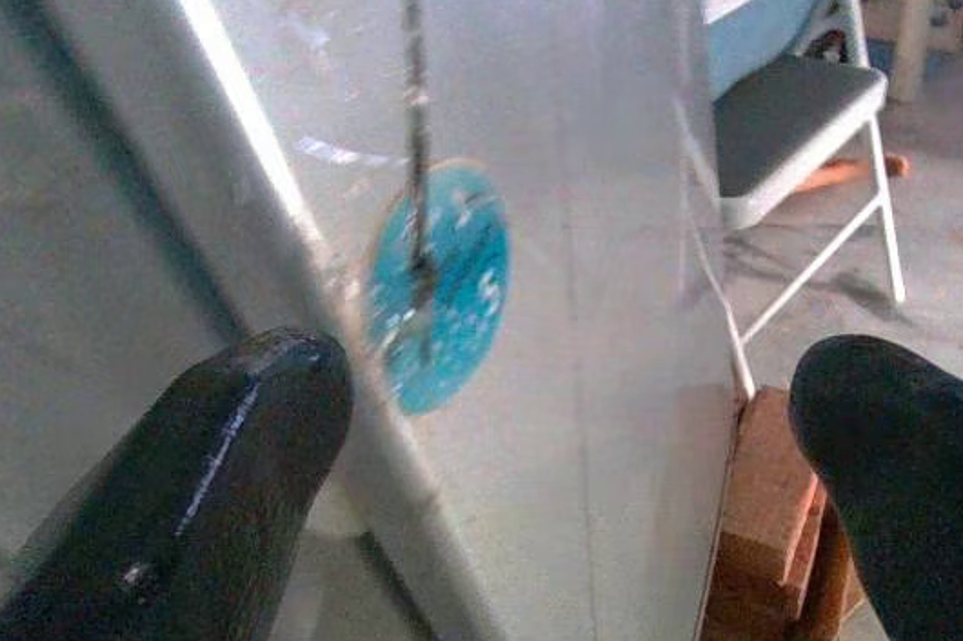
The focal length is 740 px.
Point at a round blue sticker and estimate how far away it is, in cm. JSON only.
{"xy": [433, 351], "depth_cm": 22.3}
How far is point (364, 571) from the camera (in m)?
0.26
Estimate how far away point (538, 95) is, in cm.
26.7
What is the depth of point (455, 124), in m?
0.22
